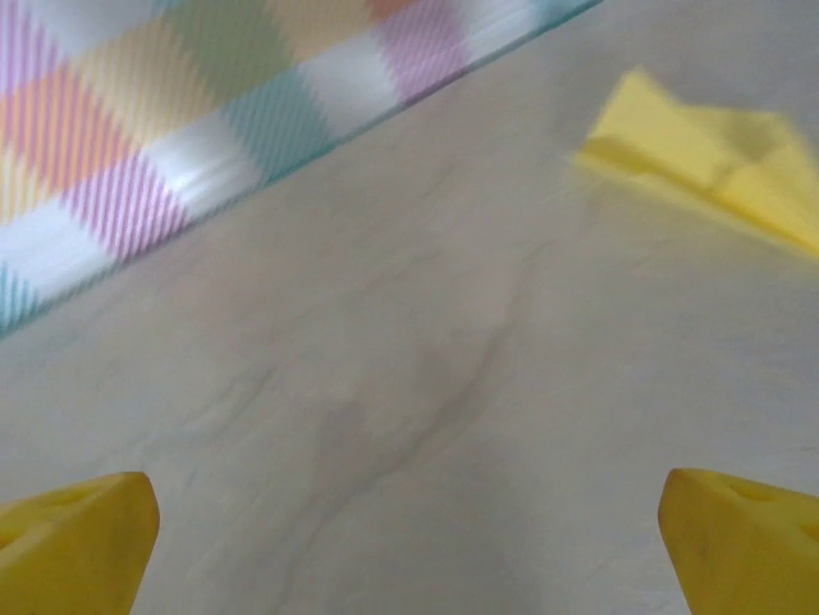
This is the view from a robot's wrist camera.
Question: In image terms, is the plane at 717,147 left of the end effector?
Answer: No.

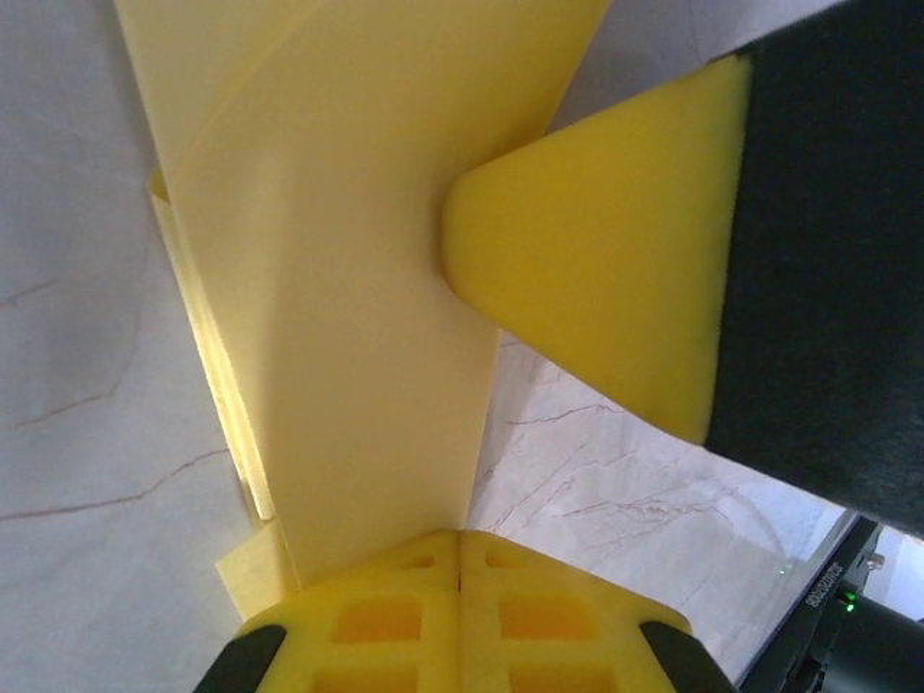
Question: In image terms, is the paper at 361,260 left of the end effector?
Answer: Yes.

